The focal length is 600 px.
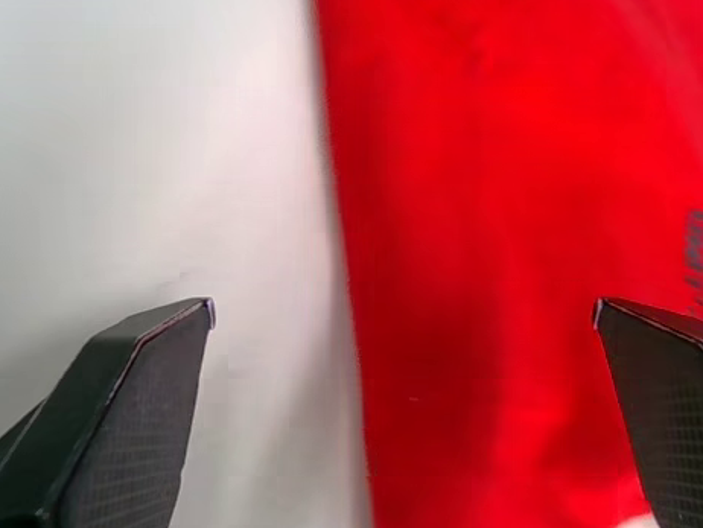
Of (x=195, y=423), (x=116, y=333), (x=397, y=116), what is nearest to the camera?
(x=116, y=333)

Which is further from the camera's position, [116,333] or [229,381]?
[229,381]

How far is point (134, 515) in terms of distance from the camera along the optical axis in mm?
71

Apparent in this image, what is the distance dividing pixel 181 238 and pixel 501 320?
6.7cm

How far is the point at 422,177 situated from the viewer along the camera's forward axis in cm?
13.7

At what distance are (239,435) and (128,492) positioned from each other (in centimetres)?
4.0

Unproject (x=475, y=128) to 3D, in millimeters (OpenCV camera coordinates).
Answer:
(31, -34, 149)

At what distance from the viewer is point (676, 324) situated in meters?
0.078

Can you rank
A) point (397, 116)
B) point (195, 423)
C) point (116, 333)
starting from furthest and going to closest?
point (397, 116) → point (195, 423) → point (116, 333)

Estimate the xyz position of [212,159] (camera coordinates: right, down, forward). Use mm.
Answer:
(-29, -22, 126)

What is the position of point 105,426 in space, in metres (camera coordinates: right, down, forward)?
(-0.026, 0.017, 0.064)

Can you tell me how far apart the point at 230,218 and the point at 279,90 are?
3.6 cm

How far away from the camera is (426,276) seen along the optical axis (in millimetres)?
128

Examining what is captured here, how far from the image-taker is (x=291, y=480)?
0.359ft

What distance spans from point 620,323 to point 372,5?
10.6 centimetres

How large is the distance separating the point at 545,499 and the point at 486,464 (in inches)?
0.53

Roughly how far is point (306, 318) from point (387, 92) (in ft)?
0.199

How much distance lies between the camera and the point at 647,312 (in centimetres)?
8.7

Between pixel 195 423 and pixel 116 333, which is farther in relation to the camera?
pixel 195 423

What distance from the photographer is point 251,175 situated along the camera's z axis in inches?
5.02

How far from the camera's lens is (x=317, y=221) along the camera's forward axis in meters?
0.129

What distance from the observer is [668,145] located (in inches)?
7.02
